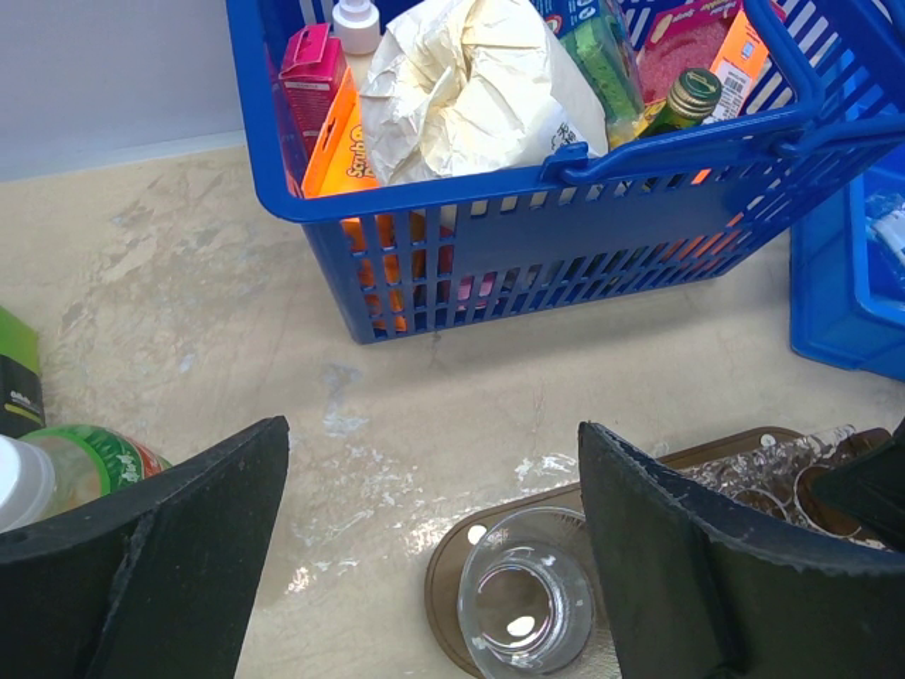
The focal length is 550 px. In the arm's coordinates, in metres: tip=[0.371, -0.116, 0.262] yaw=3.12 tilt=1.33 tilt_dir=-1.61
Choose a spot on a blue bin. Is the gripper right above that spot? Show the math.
Blue bin: pixel (573, 229)
Going straight down, the gripper lands at: (419, 553)
Gap right in the image ≈ 0.082 m
Gap up in the image ≈ 0.164 m
Image right, in the arm's axes = (cos(yaw), sin(yaw)) = (cos(3.12), sin(3.12)) = (-1.000, 0.022)
Image up, in the arm's axes = (-sin(yaw), cos(yaw)) = (-0.022, -1.000)
Move = gap right × image right + gap up × image up = 0.082 × (-1.000, 0.022) + 0.164 × (-0.022, -1.000) = (-0.086, -0.162) m
Target = tip + move = (0.371, -0.116) + (-0.086, -0.162) = (0.285, -0.278) m
Distance to move = √((-0.086)² + (-0.162)²) = 0.183 m
Lined up (within 0.02 m)? 0.183 ≥ 0.02, so no
